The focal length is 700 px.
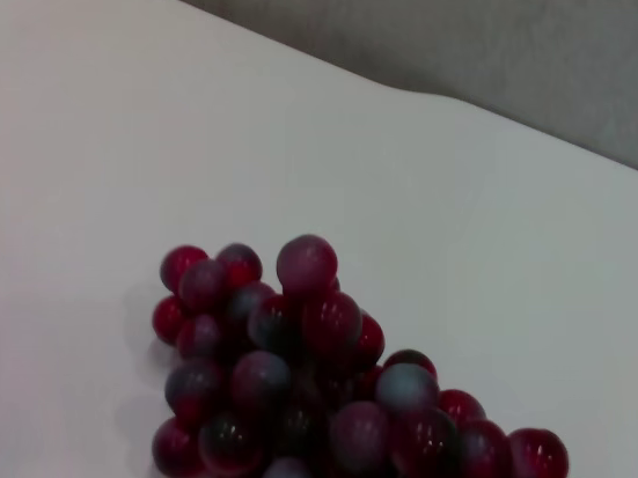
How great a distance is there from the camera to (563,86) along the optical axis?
48.2 cm

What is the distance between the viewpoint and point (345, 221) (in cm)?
33.4

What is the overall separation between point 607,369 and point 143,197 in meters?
0.22

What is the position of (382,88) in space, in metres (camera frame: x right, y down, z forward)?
(0.039, -0.093, 0.433)

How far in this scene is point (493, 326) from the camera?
0.31 m

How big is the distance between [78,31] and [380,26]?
0.686 ft

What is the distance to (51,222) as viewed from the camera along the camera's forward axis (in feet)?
0.95

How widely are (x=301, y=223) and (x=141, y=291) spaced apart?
0.08 meters

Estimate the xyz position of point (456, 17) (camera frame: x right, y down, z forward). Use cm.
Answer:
(9.3, -15.0, 48.1)

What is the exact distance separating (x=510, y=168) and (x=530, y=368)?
0.480 feet

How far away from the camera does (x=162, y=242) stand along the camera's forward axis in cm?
29.4

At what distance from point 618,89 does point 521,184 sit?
13.2 cm

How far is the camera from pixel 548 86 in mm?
486

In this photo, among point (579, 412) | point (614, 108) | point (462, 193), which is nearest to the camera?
point (579, 412)

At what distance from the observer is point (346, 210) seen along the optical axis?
0.34 meters

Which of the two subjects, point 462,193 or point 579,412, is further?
point 462,193

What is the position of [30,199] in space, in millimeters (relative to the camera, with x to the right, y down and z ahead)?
(-121, -16, 295)

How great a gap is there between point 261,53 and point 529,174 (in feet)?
0.58

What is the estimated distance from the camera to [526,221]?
14.62 inches

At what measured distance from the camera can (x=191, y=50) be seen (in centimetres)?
41.2

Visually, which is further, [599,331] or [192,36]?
[192,36]

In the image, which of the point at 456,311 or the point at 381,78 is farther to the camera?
the point at 381,78

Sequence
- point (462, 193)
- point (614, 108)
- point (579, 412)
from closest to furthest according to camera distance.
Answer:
point (579, 412), point (462, 193), point (614, 108)
